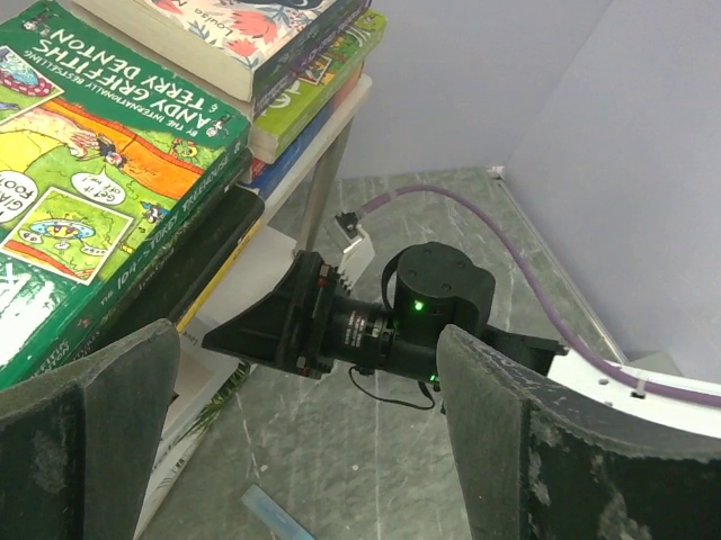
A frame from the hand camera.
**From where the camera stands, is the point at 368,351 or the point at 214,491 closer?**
the point at 368,351

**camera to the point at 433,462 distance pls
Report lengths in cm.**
approximately 63.1cm

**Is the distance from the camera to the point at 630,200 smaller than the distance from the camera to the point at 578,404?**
no

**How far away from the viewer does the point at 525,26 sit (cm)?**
approximately 76.9cm

